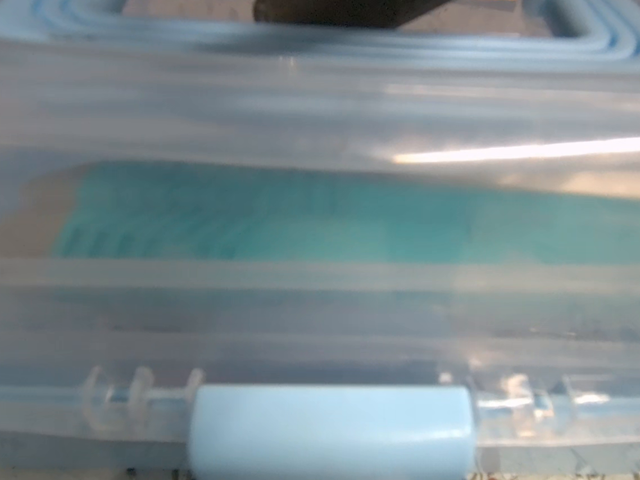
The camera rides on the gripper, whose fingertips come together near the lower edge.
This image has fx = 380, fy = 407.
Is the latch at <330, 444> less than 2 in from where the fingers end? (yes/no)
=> Yes.
